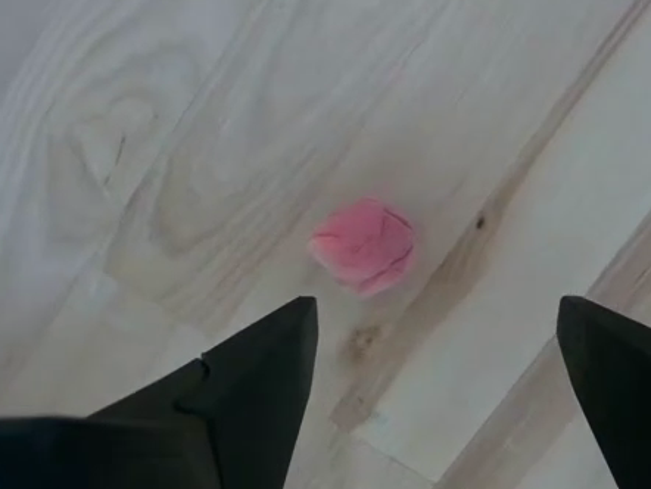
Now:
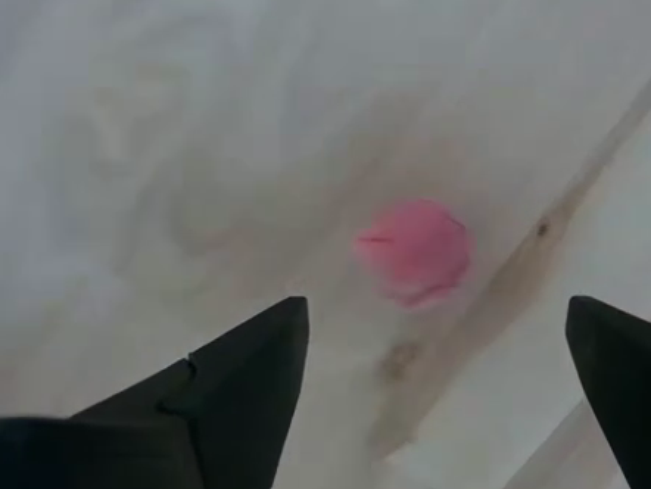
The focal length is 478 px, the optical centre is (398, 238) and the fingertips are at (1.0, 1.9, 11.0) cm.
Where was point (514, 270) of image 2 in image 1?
[458, 258]
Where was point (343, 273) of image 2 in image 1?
[303, 265]
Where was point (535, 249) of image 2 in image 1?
[475, 240]
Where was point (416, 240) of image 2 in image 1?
[367, 235]
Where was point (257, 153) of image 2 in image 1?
[226, 163]
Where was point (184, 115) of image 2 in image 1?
[163, 131]
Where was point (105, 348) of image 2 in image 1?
[98, 341]
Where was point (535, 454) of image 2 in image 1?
[486, 424]
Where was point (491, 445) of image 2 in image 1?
[445, 418]
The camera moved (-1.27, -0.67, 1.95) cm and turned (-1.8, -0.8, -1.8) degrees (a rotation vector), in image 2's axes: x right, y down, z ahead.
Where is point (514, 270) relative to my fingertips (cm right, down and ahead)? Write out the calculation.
In image 1: (458, 258)
Lens distortion: small
Without the rotation = (458, 258) rotated by (1.8, 0.8, 1.8) degrees = (464, 245)
Disparity in x = 464 - 514 = -50 px
Pixels from centre = 464 - 398 = 66 px
Depth = (focal length * move right - pixels from centre * move ahead) / disparity = (478 * (-1.27) - 66 * 1.95) / (-50) = (-607.06 - 128.7) / (-50) = -735.76 / (-50) = 14.7 cm
Right of the camera = (x - centre x) * depth / focal length = (514 - 398) * 14.7 / 478 = 3.6 cm
Down from the camera = (y - centre y) * depth / focal length = (270 - 238) * 14.7 / 478 = 1.0 cm
Offset = (right, down, depth) - fingertips = (3.6, 1.0, 14.7) - (1.0, 1.9, 11.0) = (2.6, -0.9, 3.7) cm
Is that point where the fingertips would close? no
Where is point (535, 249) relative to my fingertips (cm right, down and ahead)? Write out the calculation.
In image 1: (475, 240)
Lens distortion: small
Without the rotation = (475, 240) rotated by (1.8, 0.8, 1.8) degrees = (482, 227)
Disparity in x = 482 - 535 = -53 px
Pixels from centre = 482 - 398 = 84 px
Depth = (focal length * move right - pixels from centre * move ahead) / disparity = (478 * (-1.27) - 84 * 1.95) / (-53) = (-607.06 - 163.8) / (-53) = -770.86 / (-53) = 14.5 cm
Right of the camera = (x - centre x) * depth / focal length = (535 - 398) * 14.5 / 478 = 4.2 cm
Down from the camera = (y - centre y) * depth / focal length = (249 - 238) * 14.5 / 478 = 0.3 cm
Offset = (right, down, depth) - fingertips = (4.2, 0.3, 14.5) - (1.0, 1.9, 11.0) = (3.2, -1.6, 3.5) cm
Is that point where the fingertips would close? no
